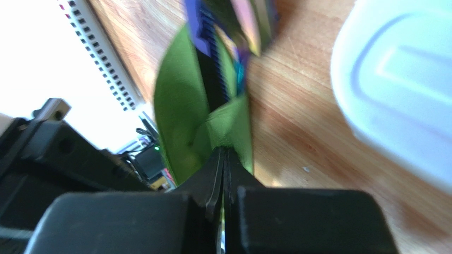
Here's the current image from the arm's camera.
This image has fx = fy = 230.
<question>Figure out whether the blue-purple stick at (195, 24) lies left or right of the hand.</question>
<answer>Left</answer>
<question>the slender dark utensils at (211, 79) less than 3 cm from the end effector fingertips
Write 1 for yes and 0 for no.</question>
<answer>0</answer>
